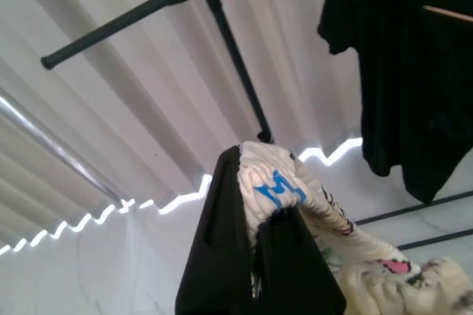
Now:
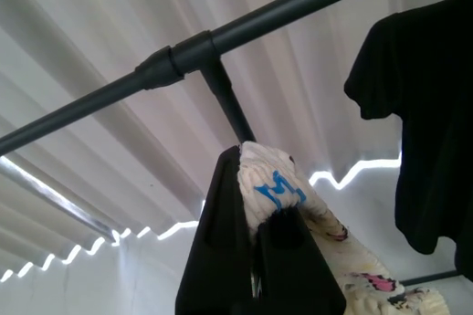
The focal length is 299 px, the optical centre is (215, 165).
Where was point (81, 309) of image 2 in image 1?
[88, 270]
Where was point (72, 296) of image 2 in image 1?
[80, 260]
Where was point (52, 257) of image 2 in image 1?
[64, 224]
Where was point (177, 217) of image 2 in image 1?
[178, 190]
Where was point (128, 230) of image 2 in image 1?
[133, 200]
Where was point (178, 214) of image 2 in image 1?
[179, 186]
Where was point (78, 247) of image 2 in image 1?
[88, 216]
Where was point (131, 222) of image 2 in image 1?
[135, 193]
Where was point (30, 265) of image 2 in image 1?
[43, 233]
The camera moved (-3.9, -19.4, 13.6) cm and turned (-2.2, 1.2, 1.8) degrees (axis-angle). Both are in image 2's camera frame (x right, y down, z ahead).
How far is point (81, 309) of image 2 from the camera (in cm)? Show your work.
Same point in image 1: (88, 270)
Lens distortion: small
With the camera's turn undone = (88, 270) rotated by (2.2, -1.2, -1.8) degrees = (85, 262)
Disparity in y = 262 - 309 = -47 px
Pixels from centre = 262 - 165 = 97 px
Depth = (focal length × move down - pixels from centre × move ahead) / disparity = (299 × (-19.4) - 97 × 13.6) / (-47) = (-5800.6 - 1319.2) / (-47) = -7119.8 / (-47) = 151.5 cm
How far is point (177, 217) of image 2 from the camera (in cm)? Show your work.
Same point in image 1: (178, 190)
Lens distortion: small
With the camera's turn undone = (178, 190) rotated by (2.2, -1.2, -1.8) degrees = (172, 180)
Disparity in y = 180 - 217 = -37 px
Pixels from centre = 180 - 165 = 15 px
Depth = (focal length × move down - pixels from centre × move ahead) / disparity = (299 × (-19.4) - 15 × 13.6) / (-37) = (-5800.6 - 204) / (-37) = -6004.6 / (-37) = 162.3 cm
